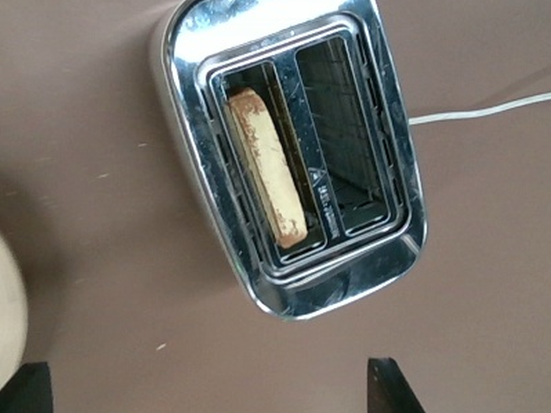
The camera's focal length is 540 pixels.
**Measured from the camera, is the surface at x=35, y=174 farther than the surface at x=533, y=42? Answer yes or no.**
no

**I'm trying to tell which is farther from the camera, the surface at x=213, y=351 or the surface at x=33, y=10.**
the surface at x=213, y=351

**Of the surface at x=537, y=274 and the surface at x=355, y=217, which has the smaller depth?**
the surface at x=355, y=217

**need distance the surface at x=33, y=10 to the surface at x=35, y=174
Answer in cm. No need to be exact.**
approximately 15 centimetres

